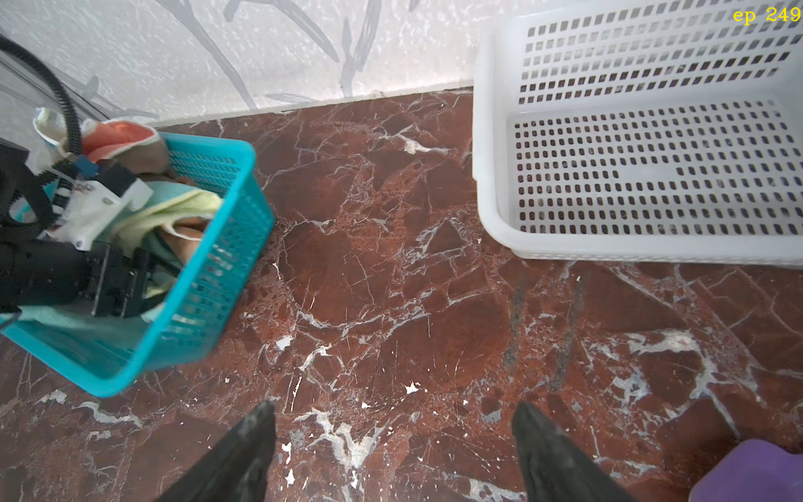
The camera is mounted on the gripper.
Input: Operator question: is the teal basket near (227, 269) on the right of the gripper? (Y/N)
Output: N.
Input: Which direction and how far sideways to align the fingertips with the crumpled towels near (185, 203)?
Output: 23.1 cm to the left.
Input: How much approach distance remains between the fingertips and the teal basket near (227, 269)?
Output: Roughly 23.0 cm.
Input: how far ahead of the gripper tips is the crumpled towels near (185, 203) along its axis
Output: Roughly 25.3 cm.
